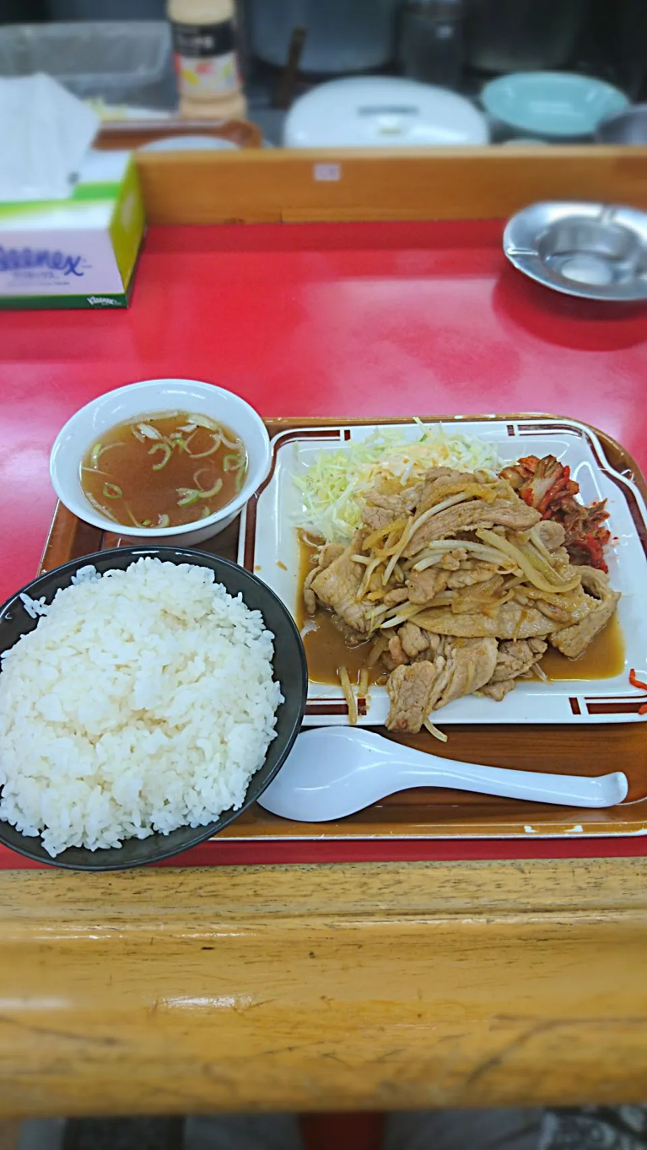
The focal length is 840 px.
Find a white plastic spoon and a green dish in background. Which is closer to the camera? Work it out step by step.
White plastic spoon: at (393, 769), depth ≈ 35.9 cm
Green dish in background: at (552, 102), depth ≈ 98.5 cm
Comparison: 35.9 < 98.5
Closer to the camera: white plastic spoon
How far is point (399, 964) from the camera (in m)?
0.297
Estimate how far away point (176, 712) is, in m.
0.341
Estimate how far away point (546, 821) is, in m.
0.351
